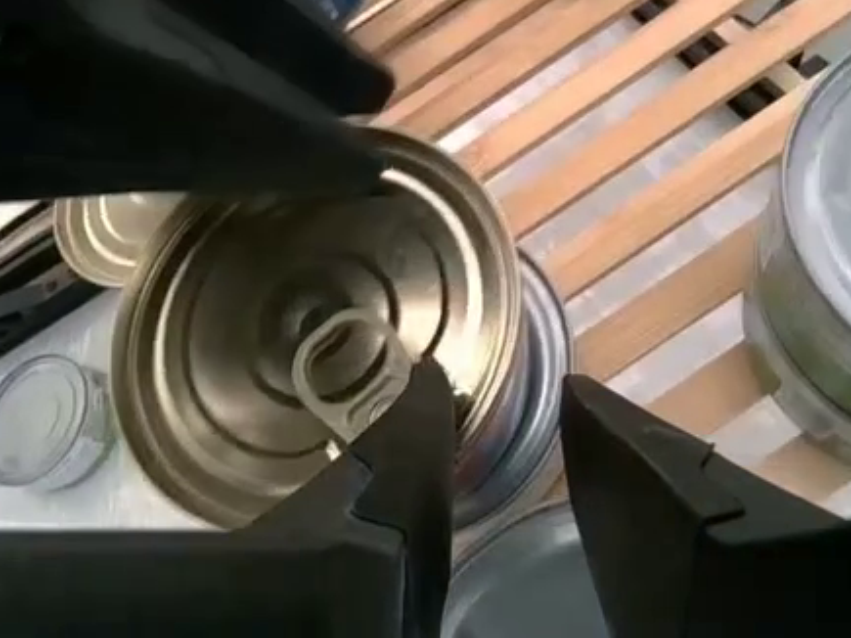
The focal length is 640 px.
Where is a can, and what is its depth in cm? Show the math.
Location: (45, 425)
Edges: (39, 487), (53, 355)
Apparent size = √((53 − 39)² + (487 − 355)²) = 133 px
Real size ≈ 8.6 cm
Distance from the camera = focal length × real size / apparent size = 640 × 8.6 / 133 = 41.4 cm
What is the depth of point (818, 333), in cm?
11.8
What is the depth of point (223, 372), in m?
0.134
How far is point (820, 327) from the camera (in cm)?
11.6
